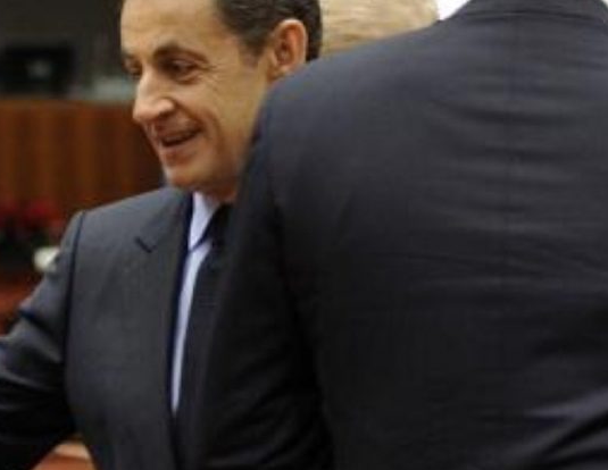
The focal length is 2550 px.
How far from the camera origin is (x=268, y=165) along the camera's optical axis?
2.09 m

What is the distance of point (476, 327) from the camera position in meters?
2.00

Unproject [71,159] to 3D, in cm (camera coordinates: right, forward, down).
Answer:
(-106, 1158, -34)

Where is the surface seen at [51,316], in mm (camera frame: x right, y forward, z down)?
(-280, 2842, 90)

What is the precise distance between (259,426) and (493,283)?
0.87 feet

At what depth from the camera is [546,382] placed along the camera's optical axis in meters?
1.99

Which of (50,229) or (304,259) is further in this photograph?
(50,229)

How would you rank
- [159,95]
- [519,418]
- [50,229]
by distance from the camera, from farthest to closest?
[50,229] → [159,95] → [519,418]

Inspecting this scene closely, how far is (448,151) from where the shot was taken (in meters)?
2.02

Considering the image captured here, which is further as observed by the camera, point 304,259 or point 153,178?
point 153,178

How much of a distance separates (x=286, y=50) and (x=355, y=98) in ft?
2.10

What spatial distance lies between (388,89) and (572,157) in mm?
162

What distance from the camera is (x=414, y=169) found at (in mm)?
2029

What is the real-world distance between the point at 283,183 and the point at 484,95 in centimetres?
18

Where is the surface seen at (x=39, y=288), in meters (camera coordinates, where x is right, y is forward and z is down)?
(-0.30, 2.87, 0.06)

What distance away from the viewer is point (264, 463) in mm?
2154

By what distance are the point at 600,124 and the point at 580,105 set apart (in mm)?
23

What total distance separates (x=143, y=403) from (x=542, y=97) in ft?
2.55

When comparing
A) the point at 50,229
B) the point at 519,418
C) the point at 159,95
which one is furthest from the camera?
the point at 50,229

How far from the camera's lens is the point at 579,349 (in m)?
1.99

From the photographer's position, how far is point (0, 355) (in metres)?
2.86

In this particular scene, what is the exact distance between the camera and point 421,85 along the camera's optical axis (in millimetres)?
2048

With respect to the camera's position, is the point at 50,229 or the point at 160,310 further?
the point at 50,229
